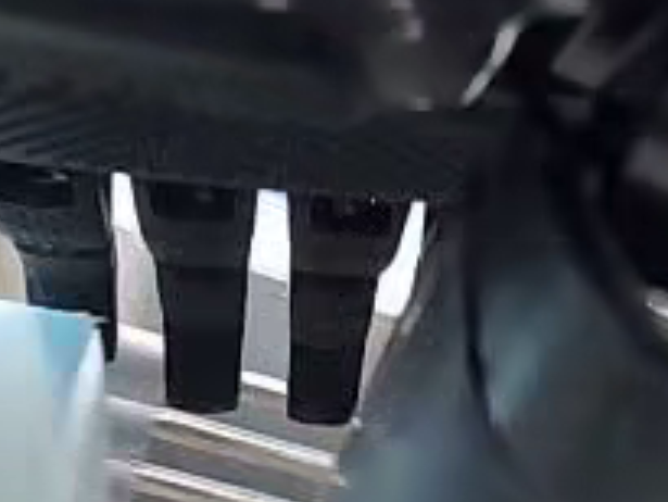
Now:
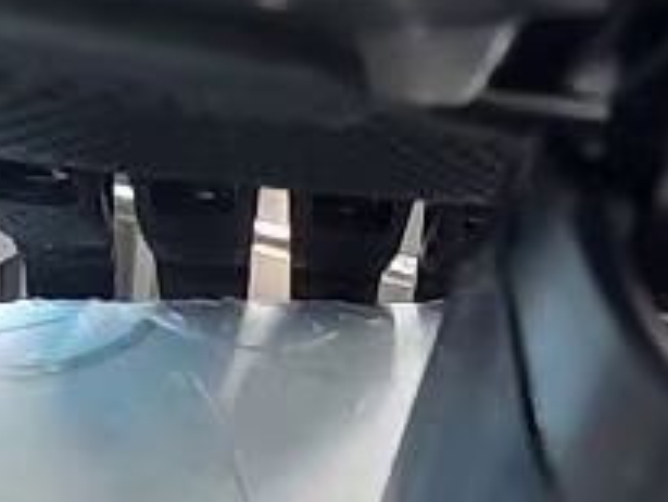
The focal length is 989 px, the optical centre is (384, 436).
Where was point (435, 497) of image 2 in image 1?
moved
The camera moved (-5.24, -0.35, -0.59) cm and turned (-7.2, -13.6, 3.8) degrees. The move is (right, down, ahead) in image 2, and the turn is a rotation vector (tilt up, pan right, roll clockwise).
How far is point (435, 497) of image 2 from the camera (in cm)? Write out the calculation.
Match in image 1: it moved, so can't triangulate
Depth ≈ 6.2 cm
